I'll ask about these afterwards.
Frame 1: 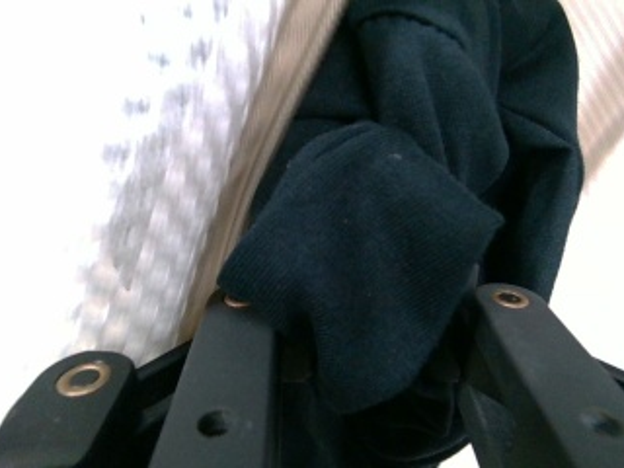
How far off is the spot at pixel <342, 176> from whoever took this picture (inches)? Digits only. 3.1
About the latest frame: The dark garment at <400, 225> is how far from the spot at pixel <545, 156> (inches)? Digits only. 2.4
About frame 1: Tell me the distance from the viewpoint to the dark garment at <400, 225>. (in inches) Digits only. 3.1
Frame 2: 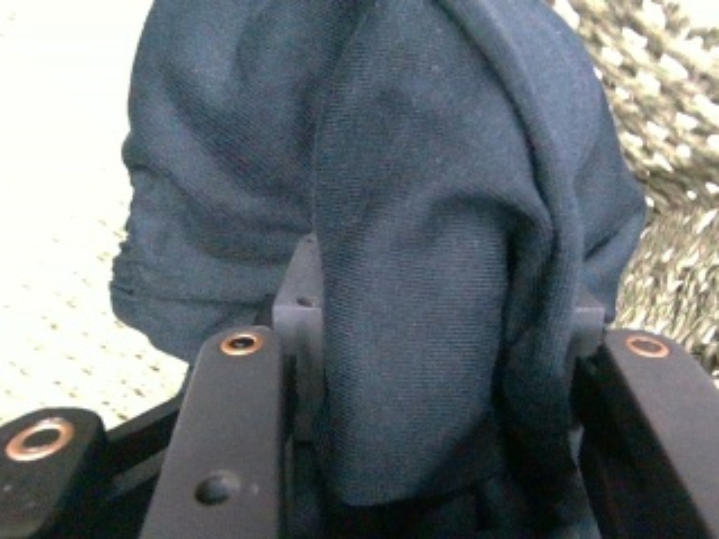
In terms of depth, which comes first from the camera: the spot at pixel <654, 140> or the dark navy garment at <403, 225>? dark navy garment at <403, 225>
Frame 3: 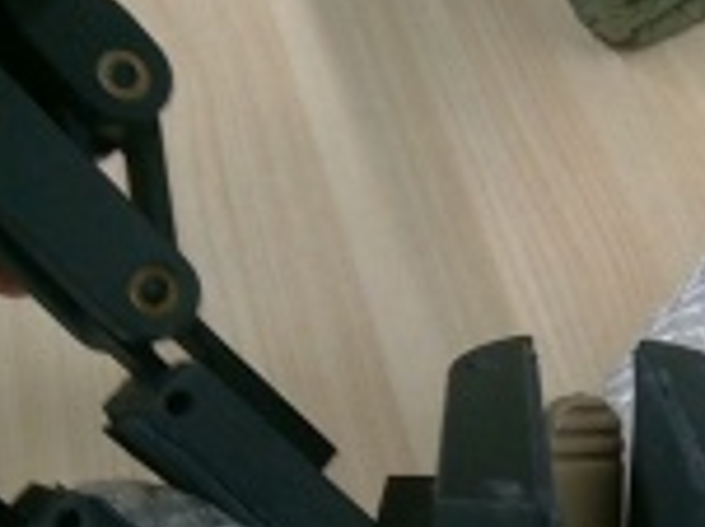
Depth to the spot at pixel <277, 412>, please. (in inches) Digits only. 4.6
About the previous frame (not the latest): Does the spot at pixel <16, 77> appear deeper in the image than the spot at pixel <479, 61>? yes
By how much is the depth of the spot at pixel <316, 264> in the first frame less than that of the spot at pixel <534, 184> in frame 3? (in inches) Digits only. 5.3
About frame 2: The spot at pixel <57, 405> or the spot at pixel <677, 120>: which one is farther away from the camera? spot at pixel <57, 405>
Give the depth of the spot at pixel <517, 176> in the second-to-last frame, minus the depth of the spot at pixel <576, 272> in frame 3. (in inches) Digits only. -5.0
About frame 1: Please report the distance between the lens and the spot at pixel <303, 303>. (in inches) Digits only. 3.0
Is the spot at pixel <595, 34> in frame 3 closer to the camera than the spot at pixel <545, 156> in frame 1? no
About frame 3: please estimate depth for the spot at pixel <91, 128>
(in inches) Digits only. 4.4
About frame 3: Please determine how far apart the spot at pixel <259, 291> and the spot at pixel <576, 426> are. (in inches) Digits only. 5.3
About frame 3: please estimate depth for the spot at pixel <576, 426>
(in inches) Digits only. 3.7
